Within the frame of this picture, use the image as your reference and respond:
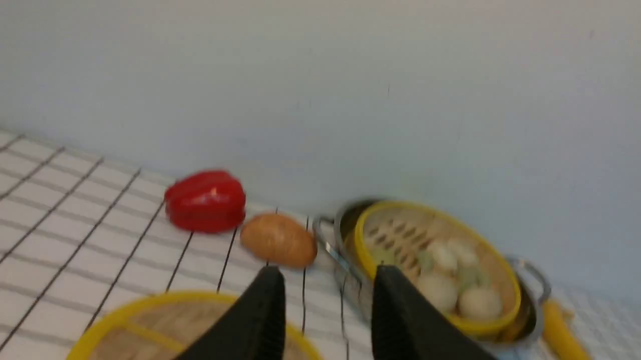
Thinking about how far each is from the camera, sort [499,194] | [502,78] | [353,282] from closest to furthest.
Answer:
[353,282] < [502,78] < [499,194]

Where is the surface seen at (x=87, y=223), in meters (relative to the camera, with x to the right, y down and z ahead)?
(-0.244, 0.039, 0.474)

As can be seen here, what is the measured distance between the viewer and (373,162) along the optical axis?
1.991 ft

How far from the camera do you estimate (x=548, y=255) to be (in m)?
0.732

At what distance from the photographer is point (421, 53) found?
1.715 feet

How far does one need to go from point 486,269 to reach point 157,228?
1.341ft

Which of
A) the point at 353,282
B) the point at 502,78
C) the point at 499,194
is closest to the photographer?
the point at 353,282

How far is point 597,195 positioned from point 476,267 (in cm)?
23.8

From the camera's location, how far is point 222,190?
0.504 m

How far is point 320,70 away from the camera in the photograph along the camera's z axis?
0.525m

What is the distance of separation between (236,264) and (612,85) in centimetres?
50.7

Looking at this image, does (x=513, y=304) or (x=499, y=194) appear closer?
(x=513, y=304)

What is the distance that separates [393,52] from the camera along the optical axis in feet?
1.706

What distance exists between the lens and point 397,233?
604mm

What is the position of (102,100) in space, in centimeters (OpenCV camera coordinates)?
(-25.7, -10.0, 53.2)

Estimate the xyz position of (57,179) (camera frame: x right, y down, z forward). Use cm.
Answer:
(-29.7, -0.7, 51.0)

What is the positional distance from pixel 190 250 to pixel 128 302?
0.097 meters

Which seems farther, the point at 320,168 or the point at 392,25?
the point at 320,168

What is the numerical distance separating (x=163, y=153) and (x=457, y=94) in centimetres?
37.6

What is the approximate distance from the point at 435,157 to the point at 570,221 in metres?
0.254

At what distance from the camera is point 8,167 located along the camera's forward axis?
49.6 cm

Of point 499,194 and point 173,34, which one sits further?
point 499,194

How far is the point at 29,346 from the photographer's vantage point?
1.128ft
